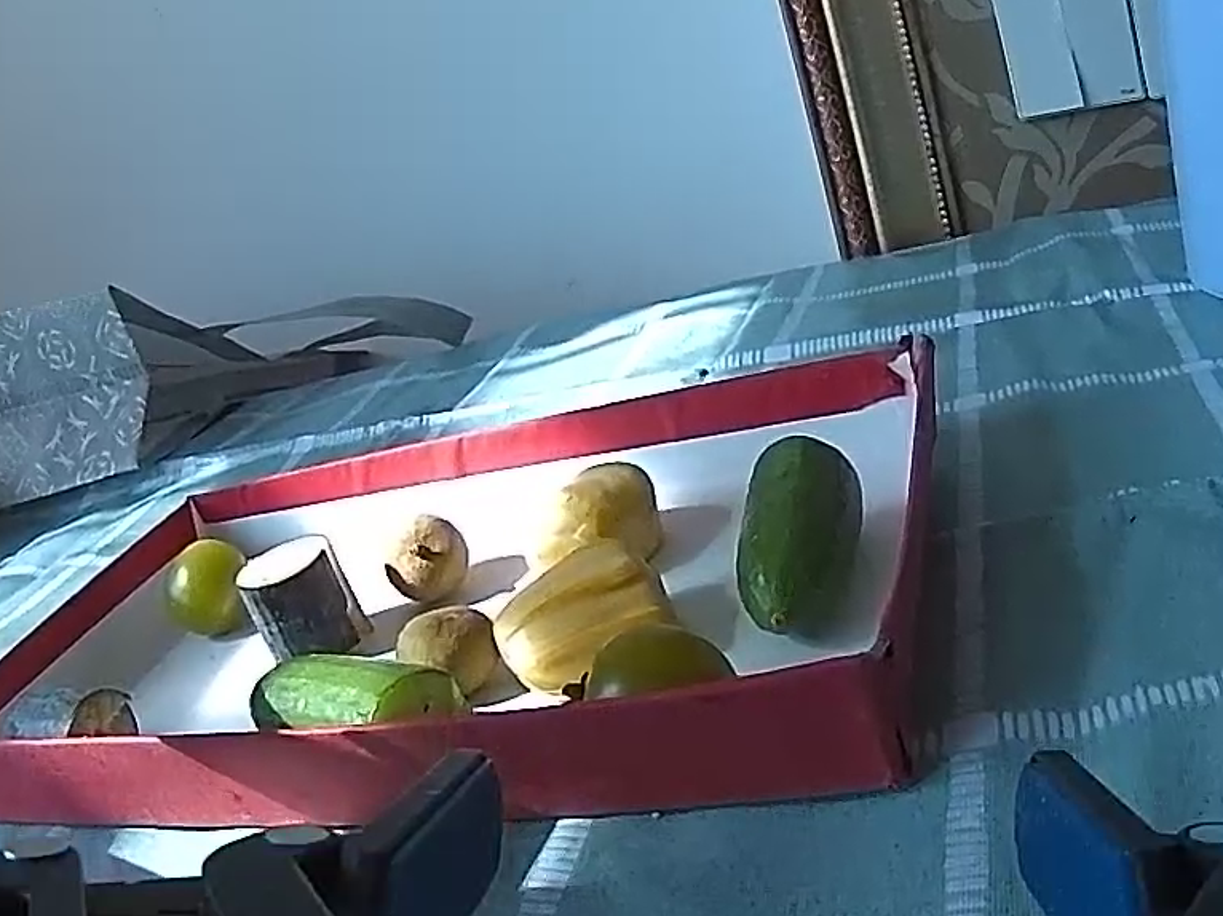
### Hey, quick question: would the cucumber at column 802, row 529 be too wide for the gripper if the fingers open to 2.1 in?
No

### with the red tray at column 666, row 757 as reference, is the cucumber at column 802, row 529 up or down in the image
Up

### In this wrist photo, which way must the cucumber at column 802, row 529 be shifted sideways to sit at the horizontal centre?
Left

